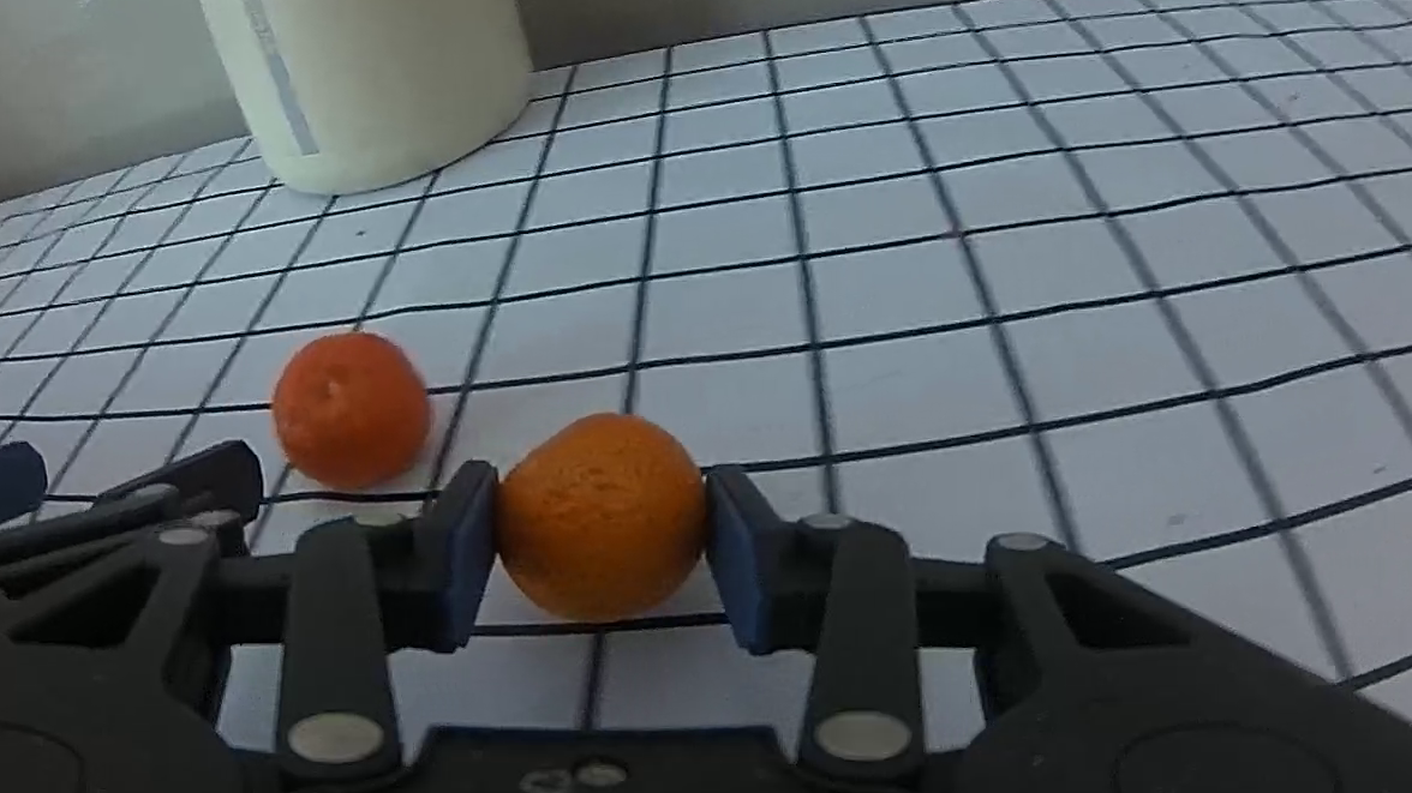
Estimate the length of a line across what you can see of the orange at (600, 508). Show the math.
True size ~ 3.2 cm
Edge pixels: (600, 413), (600, 622)
Size in the image = 622 - 413 = 209 px
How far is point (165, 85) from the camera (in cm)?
50.2
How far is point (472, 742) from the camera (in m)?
0.057
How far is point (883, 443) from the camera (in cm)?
19.1
